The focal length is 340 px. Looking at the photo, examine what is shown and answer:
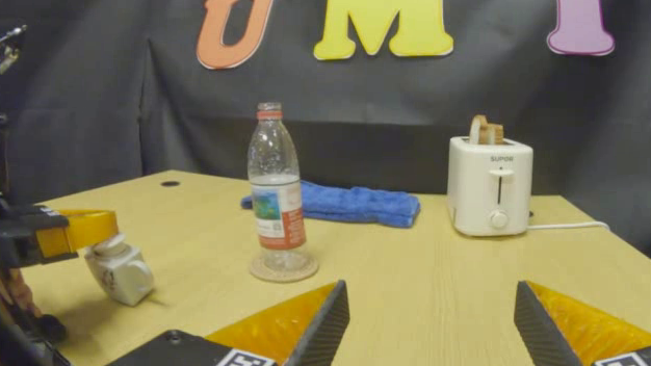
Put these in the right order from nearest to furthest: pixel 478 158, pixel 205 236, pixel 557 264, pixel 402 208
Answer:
pixel 557 264, pixel 478 158, pixel 205 236, pixel 402 208

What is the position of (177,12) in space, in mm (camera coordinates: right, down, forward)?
(-697, -736, 1138)

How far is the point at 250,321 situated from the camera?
11.9 centimetres

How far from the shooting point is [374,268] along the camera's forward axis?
45.1 centimetres

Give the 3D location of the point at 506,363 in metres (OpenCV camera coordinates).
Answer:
(0.138, 0.190, 0.224)

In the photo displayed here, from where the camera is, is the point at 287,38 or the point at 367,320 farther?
the point at 287,38

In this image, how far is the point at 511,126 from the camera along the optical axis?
635 millimetres

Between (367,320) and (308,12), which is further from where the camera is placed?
(308,12)

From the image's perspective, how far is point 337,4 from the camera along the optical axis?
78.2 centimetres

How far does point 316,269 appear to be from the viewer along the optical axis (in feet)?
1.482

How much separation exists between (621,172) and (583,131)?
14.0cm

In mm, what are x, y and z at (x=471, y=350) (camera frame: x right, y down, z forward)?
(117, 183, 253)

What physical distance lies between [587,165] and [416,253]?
46.3 cm

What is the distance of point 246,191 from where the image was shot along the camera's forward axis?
0.870 meters

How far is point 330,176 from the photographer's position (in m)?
0.891

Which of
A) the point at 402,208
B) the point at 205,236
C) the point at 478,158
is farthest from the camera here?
the point at 402,208

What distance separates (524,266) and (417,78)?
1.736ft

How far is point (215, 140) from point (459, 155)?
2.652 feet

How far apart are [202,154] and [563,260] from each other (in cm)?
108.4

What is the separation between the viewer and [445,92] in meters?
0.685

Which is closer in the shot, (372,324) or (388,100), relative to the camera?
(372,324)

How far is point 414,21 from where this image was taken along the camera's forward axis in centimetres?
68.8

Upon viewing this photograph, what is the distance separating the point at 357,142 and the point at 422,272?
1.556 ft
